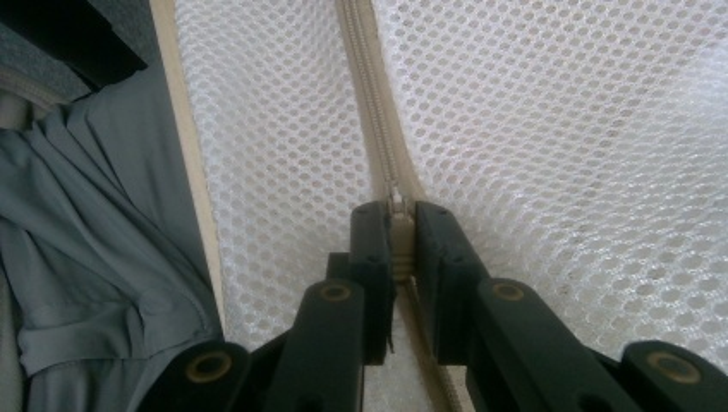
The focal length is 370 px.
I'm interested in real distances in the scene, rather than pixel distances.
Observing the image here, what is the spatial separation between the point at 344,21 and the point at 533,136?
0.077 meters

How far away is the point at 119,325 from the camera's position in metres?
0.202

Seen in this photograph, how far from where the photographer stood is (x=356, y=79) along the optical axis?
0.127 meters

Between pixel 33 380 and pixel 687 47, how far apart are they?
11.88 inches

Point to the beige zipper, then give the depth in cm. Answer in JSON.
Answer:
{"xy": [378, 129], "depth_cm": 11.1}

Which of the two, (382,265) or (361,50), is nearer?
(382,265)

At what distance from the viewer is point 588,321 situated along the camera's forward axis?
107mm

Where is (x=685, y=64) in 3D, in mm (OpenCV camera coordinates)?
(106, -46, 122)

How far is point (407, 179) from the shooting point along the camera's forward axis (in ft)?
0.350

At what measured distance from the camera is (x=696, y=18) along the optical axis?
0.123 meters

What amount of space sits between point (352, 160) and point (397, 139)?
1.5cm

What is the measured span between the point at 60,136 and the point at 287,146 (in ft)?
0.625

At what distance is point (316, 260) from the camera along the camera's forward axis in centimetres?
10.1

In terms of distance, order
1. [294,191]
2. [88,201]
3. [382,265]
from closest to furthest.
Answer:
1. [382,265]
2. [294,191]
3. [88,201]

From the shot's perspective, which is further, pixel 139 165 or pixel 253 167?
pixel 139 165

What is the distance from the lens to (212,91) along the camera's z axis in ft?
0.437

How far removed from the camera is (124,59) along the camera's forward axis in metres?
0.359

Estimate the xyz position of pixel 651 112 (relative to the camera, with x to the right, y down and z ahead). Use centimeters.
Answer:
(9.6, -3.1, 12.3)
